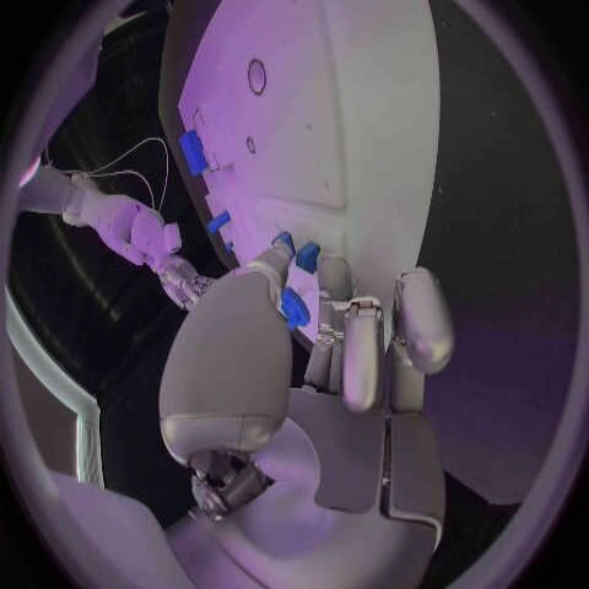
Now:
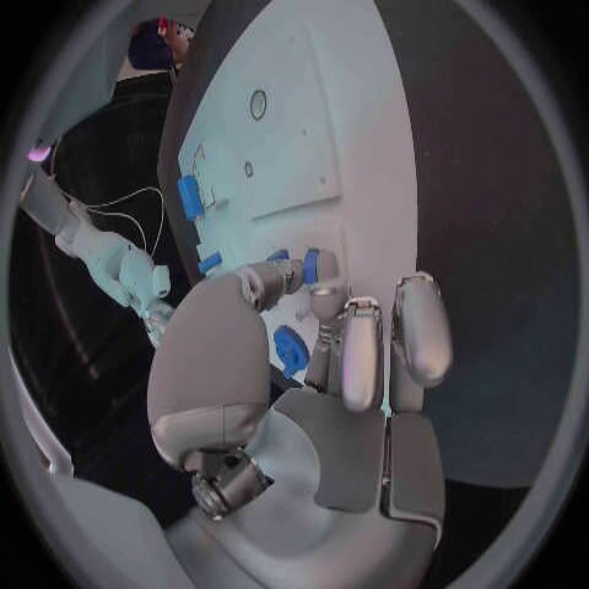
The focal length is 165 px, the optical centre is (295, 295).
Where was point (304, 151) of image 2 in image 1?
[309, 147]
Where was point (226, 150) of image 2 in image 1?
[226, 118]
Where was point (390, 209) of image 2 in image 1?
[394, 236]
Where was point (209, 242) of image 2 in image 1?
[217, 198]
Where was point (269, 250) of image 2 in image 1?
[275, 230]
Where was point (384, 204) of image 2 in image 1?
[388, 229]
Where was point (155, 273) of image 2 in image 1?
[166, 232]
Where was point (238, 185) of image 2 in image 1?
[242, 158]
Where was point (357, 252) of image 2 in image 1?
[356, 259]
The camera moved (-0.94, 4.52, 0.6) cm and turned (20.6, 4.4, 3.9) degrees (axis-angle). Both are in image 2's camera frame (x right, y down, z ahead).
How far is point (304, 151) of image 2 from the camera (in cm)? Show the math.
In image 1: (309, 147)
Lens distortion: too large to triangulate
Depth ~ 10.3 cm
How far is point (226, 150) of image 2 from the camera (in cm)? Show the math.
In image 1: (226, 118)
Lens distortion: too large to triangulate
Depth ~ 15.2 cm
